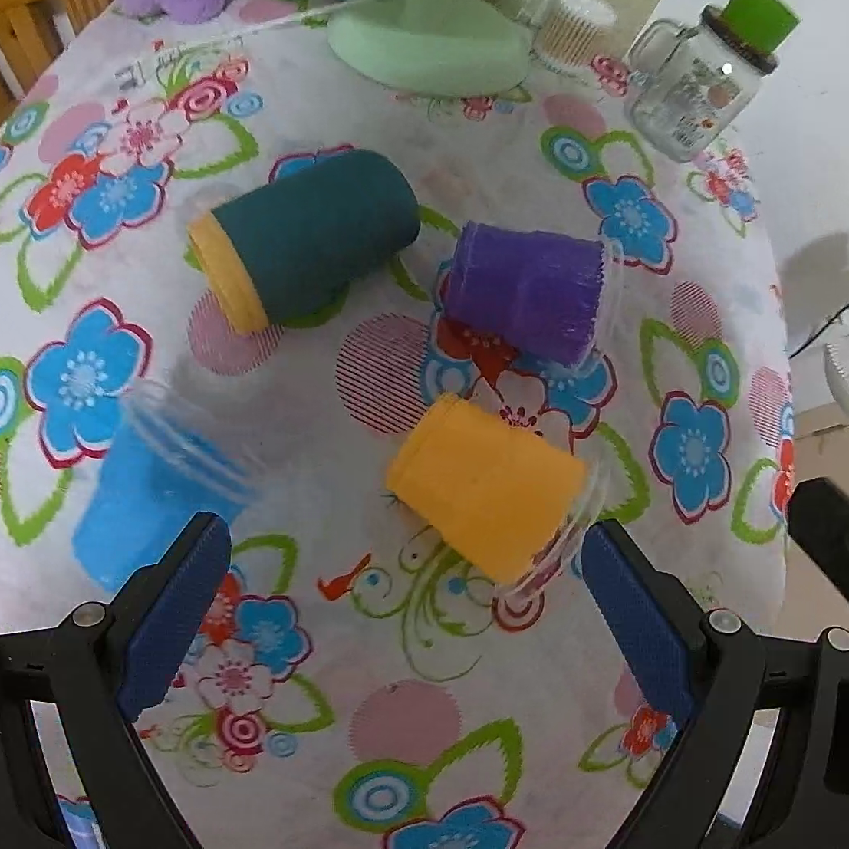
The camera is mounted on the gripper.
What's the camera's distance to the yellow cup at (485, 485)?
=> 7.7 in
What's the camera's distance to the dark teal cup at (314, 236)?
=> 8.3 in
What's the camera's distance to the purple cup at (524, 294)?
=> 8.4 in
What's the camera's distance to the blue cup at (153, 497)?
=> 6.2 in
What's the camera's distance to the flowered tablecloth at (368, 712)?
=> 8.0 in
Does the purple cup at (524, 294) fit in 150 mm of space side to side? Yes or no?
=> yes
